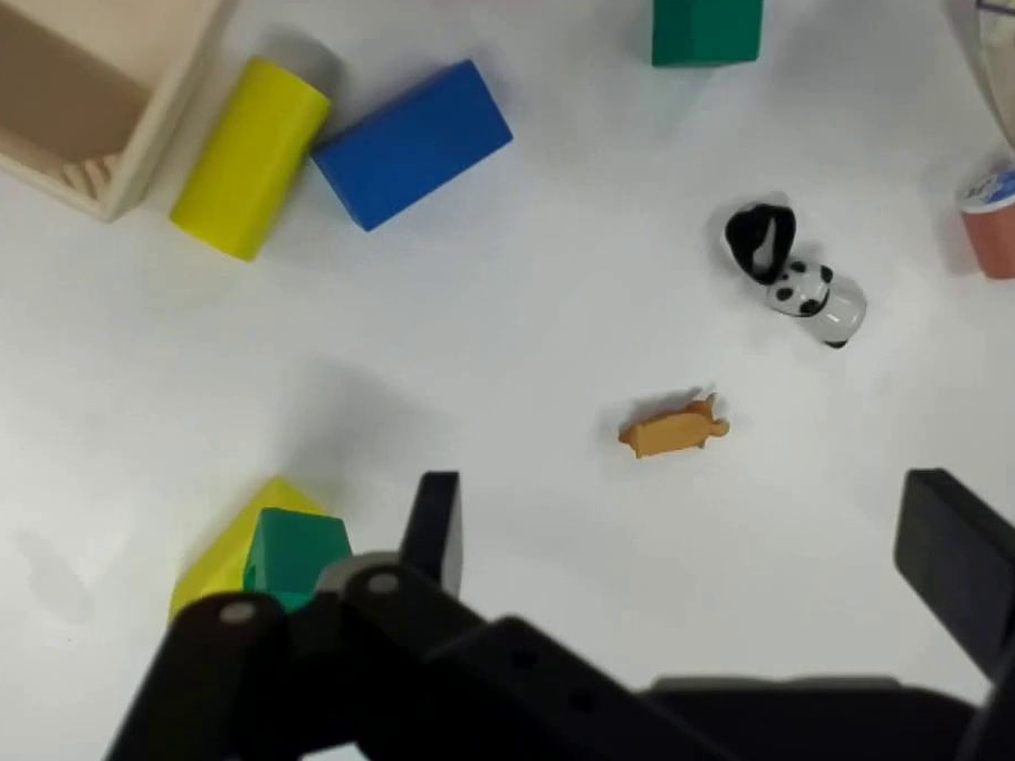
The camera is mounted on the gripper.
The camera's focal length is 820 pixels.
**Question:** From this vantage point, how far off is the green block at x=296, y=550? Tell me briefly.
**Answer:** Approximately 10.4 in.

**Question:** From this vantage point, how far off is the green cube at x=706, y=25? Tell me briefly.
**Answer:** Approximately 11.3 in.

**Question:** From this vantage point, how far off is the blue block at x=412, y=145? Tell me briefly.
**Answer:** Approximately 10.6 in.

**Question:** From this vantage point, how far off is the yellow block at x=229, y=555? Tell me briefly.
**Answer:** Approximately 11.6 in.

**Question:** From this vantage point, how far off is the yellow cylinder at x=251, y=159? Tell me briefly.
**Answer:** Approximately 10.1 in.

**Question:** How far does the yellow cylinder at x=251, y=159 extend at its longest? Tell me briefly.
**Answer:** Somewhere around 2.3 in.

